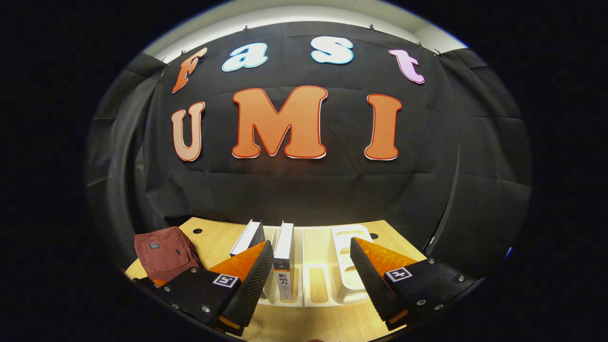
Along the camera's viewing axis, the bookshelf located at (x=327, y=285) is 0.341 m out.
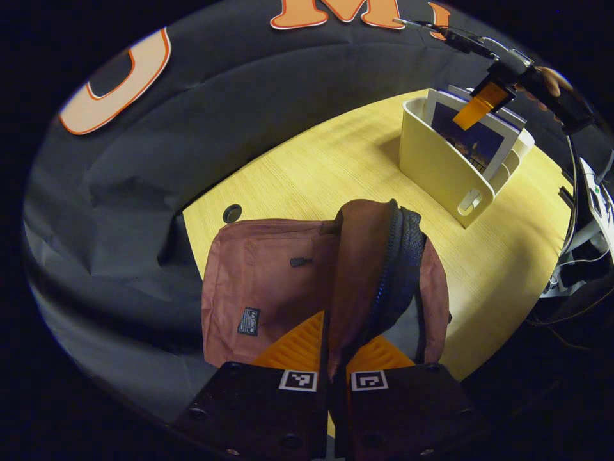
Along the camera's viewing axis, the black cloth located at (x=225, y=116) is 0.361 m out.
